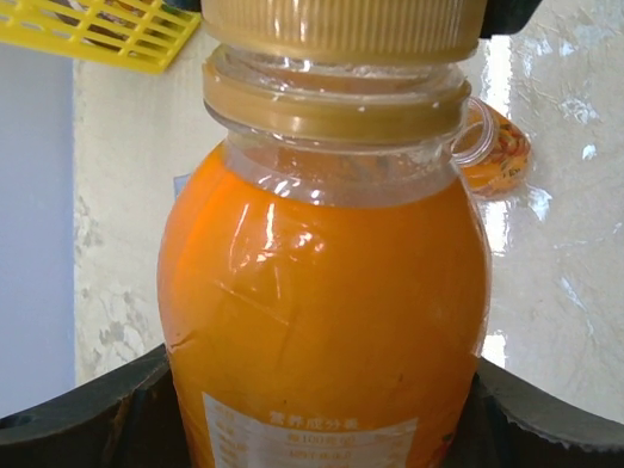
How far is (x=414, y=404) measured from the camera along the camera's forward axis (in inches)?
2.94

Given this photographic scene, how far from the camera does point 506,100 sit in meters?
0.350

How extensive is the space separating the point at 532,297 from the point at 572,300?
27 millimetres

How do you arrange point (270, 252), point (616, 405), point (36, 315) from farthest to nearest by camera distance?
point (36, 315) > point (616, 405) > point (270, 252)

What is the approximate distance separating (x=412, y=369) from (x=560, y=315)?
30.8 cm

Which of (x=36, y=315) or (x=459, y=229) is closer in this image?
(x=459, y=229)

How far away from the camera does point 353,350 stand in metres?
0.068

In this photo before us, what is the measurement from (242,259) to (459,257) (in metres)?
0.035

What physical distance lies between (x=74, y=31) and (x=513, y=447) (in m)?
0.480

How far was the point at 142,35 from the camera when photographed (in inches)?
18.53

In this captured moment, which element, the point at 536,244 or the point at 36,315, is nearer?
the point at 536,244

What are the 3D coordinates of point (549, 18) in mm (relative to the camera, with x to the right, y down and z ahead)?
(176, -160, 336)

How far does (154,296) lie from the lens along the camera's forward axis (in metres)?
0.547

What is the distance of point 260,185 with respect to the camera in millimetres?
69

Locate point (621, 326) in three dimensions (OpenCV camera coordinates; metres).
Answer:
(0.217, 0.065, 0.307)

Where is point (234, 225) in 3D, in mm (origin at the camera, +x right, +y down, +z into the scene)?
(-11, -1, 70)

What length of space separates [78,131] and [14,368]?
300 mm

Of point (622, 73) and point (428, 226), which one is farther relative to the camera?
point (622, 73)

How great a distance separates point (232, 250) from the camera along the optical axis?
0.070 m

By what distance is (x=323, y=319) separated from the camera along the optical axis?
2.64 inches

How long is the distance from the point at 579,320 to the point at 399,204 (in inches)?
12.49

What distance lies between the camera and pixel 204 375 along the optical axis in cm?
7.7

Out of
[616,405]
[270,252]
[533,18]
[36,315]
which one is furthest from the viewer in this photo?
[36,315]
